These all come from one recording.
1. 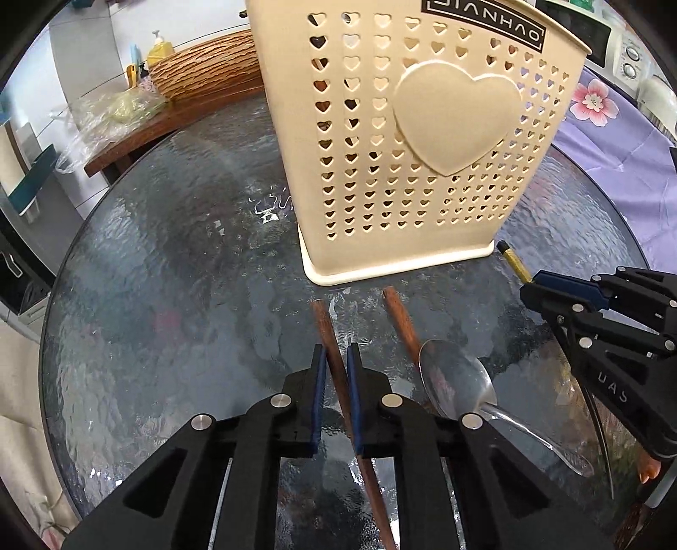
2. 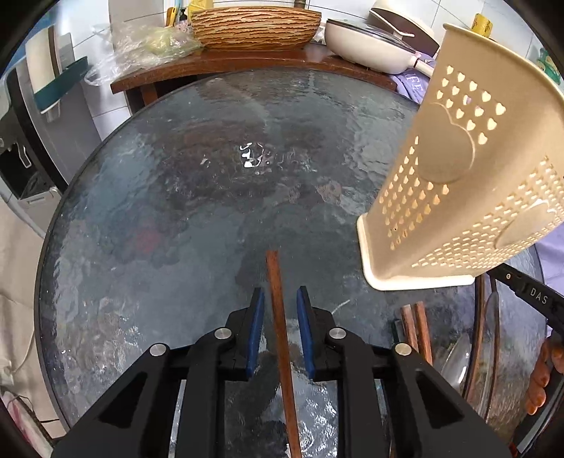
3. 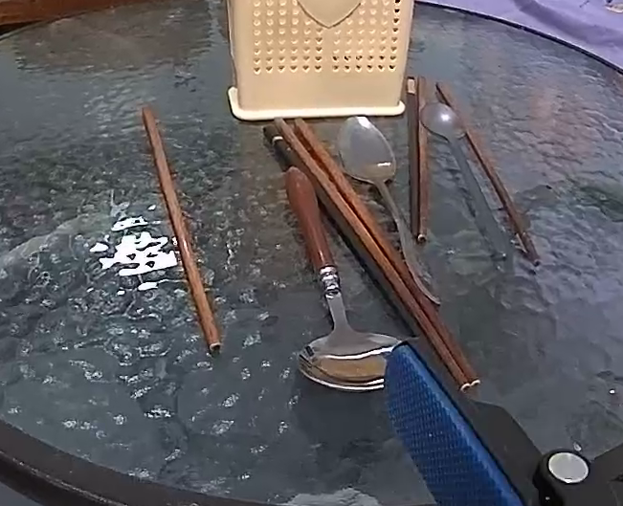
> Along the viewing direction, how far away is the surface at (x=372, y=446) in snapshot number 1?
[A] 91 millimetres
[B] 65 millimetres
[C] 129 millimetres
[B] 65 millimetres
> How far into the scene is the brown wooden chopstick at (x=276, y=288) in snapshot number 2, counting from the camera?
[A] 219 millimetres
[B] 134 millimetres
[B] 134 millimetres
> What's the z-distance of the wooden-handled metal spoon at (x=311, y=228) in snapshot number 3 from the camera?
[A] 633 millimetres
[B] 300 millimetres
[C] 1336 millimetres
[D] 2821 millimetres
[B] 300 millimetres
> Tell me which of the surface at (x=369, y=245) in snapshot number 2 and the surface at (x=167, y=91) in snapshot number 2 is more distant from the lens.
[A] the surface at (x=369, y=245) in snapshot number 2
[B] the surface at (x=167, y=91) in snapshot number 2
[B] the surface at (x=167, y=91) in snapshot number 2
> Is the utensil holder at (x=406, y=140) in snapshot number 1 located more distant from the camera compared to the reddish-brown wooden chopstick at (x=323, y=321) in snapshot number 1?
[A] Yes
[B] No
[B] No
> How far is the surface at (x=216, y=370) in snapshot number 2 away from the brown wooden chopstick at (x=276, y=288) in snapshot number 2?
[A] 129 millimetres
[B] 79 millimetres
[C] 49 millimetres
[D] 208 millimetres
[B] 79 millimetres
